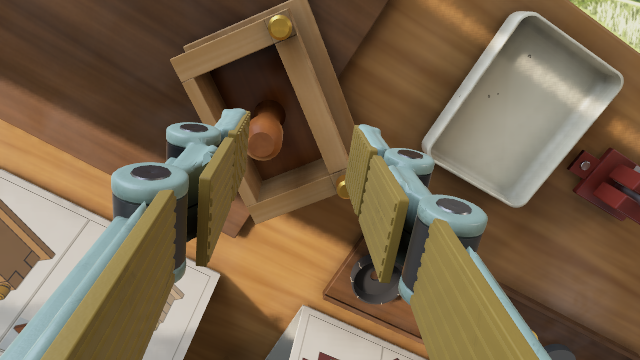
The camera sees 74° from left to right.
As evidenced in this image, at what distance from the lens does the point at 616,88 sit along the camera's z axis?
38.4 centimetres

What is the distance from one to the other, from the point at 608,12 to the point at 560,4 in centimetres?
96.6

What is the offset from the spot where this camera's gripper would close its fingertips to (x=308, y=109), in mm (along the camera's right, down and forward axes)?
(1, -46, 125)

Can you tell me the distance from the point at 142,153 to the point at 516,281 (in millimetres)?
428

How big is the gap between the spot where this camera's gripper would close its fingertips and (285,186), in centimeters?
16.5

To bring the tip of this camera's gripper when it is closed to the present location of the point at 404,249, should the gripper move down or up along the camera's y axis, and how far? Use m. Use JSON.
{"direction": "down", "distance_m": 0.032}

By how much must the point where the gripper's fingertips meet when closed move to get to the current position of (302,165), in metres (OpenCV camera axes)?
(-0.006, -0.006, 0.192)

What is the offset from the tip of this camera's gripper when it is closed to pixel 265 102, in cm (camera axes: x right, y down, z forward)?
(-3.7, -5.9, 16.6)

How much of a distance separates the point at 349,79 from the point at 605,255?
35.6 centimetres

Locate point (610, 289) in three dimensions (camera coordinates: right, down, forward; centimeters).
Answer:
(34.1, 12.9, 50.3)

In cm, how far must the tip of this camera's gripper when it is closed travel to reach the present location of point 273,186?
17.7

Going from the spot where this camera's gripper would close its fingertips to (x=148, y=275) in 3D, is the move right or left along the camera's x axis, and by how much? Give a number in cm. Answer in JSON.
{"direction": "left", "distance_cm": 3.1}

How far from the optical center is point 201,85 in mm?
324

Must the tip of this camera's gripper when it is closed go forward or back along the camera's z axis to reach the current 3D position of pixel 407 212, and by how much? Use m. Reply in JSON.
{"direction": "back", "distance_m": 0.051}

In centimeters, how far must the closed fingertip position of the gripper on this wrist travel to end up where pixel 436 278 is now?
9.9

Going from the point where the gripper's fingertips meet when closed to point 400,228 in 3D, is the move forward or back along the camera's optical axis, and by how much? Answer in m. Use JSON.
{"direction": "back", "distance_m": 0.061}

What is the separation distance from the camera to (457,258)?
0.106 meters

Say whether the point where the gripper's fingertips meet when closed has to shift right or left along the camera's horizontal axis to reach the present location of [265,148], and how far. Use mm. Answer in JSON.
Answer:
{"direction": "left", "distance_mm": 28}

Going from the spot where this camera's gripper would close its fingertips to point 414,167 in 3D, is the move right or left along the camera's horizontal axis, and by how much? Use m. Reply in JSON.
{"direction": "right", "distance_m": 0.047}

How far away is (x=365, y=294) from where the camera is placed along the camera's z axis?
0.471 metres
